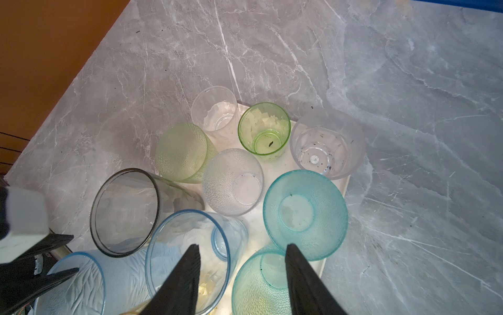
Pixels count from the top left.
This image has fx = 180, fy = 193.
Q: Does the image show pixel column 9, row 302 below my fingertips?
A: Yes.
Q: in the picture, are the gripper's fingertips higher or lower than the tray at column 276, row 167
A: Lower.
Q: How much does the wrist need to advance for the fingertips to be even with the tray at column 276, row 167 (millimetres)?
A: 197mm.
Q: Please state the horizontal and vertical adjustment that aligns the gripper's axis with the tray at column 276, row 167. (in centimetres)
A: 5.7cm right, 7.2cm down.
